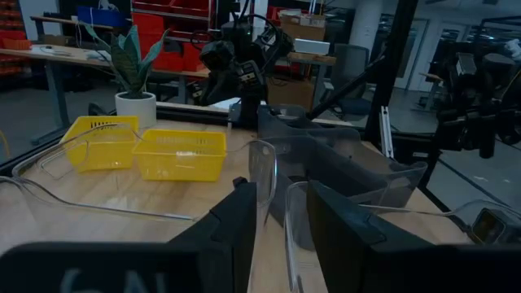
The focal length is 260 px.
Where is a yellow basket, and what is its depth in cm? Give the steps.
Pixel: (181, 155)
Edge pixels: (134, 154), (224, 156)
Span in pixels = sqrt((224 - 134)^2 + (156 - 154)^2) = 90 px
True span ≈ 14.5 cm
Distance = focal length * true span / span in pixels = 260 * 14.5 / 90 = 41.9 cm
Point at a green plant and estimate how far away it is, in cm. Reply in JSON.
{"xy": [131, 68], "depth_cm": 62.5}
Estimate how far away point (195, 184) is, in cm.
45.7
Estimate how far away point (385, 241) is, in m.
0.06
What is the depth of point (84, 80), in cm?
371.4
